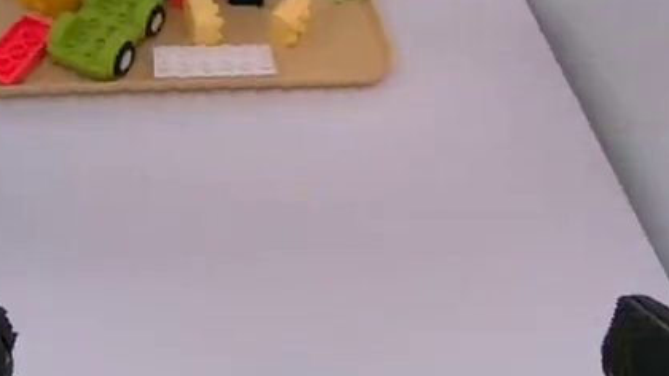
Q1. If arms enter from the left and right edges of the photo and the nearer arm always does the grasp, should the right arm take the red block at pixel (18, 50)?
A1. no

Q2. To centre the green car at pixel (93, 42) in the next shot, should the wrist yaw left or right?
A2. left

Q3. Compared with the right side of the image, does the left side show more or less of the green car?
A3. more

